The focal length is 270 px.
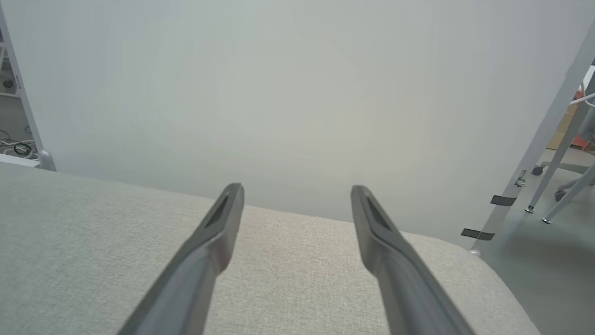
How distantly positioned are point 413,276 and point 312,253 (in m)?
0.318

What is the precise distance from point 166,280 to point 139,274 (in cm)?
28.6

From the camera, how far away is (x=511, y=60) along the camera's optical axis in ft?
1.481

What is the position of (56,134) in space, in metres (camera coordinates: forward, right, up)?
(0.720, -0.681, 0.094)

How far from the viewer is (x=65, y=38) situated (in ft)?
1.913

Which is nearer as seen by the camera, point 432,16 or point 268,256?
point 268,256

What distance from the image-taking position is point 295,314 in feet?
0.935

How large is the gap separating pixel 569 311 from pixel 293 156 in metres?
1.098

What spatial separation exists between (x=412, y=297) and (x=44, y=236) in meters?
0.433

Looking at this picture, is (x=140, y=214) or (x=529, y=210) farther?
(x=529, y=210)

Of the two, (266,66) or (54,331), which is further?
(266,66)

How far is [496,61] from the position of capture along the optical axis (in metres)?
0.457

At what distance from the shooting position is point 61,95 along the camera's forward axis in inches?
25.84

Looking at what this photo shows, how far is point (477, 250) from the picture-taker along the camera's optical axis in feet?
2.080

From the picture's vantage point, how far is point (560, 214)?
4.680 feet

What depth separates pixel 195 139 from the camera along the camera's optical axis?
2.093ft

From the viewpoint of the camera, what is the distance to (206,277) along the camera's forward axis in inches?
2.86

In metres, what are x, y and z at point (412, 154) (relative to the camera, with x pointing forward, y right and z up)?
(0.556, 0.233, 0.027)

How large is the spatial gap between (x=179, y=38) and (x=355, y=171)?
0.461 metres

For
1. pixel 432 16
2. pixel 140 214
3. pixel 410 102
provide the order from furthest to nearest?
pixel 410 102 → pixel 432 16 → pixel 140 214

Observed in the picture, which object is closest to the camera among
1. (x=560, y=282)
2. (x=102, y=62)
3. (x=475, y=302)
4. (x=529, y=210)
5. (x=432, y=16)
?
(x=475, y=302)

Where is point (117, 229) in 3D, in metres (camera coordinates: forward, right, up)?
(0.350, -0.243, -0.084)

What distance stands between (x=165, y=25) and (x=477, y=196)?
73.3 centimetres
